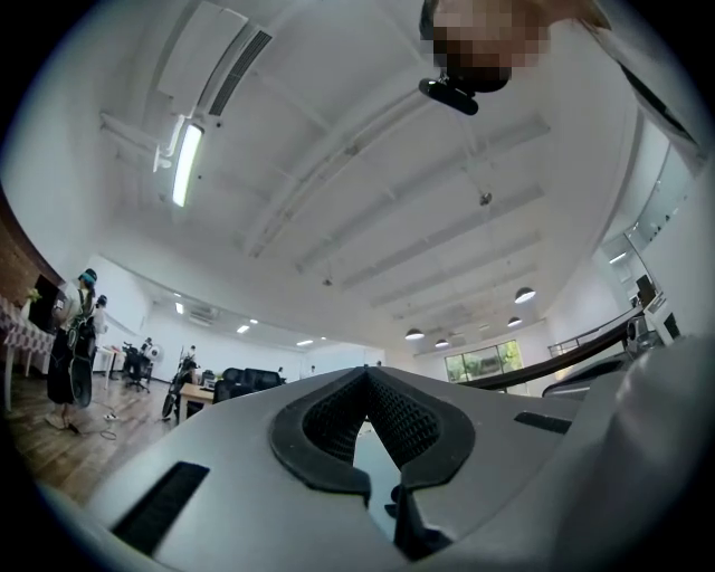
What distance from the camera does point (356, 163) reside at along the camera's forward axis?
209.8cm

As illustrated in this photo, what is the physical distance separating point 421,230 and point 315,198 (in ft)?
7.036

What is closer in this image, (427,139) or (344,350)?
(427,139)

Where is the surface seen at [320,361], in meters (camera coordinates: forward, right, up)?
(5.549, -1.520, -2.700)

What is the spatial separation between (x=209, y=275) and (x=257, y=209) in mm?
1621

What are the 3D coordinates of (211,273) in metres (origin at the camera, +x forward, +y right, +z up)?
(2.641, -2.958, 0.231)

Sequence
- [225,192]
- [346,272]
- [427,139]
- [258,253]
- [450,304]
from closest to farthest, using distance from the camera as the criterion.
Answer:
[427,139]
[225,192]
[258,253]
[346,272]
[450,304]

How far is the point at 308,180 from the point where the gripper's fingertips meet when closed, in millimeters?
2505

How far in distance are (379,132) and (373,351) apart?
19.524ft

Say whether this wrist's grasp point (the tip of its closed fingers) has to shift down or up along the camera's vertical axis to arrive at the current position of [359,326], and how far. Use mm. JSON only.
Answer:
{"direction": "down", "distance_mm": 1278}

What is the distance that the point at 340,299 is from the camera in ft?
16.188

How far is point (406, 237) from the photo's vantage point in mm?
3461

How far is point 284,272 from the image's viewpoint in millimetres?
3858

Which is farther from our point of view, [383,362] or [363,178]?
[383,362]

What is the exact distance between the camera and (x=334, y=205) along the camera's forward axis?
2685mm

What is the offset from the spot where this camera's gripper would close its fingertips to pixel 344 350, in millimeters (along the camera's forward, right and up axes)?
(5650, -669, -2276)

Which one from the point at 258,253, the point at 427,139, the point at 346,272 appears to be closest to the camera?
the point at 427,139

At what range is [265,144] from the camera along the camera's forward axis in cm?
163.9

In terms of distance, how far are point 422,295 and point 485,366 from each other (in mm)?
4142

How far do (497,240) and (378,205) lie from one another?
309.9 centimetres

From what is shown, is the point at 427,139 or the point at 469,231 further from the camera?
the point at 469,231

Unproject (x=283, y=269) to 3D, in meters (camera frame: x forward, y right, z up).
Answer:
(3.843, -1.933, 0.368)

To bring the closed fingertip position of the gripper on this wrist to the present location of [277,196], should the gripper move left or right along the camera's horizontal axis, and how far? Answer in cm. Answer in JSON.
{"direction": "left", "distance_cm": 132.3}

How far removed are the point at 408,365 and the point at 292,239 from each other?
6.286 meters

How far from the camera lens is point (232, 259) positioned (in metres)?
3.007

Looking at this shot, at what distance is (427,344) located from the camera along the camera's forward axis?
661.4cm

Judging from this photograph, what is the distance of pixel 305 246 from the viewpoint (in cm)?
347.7
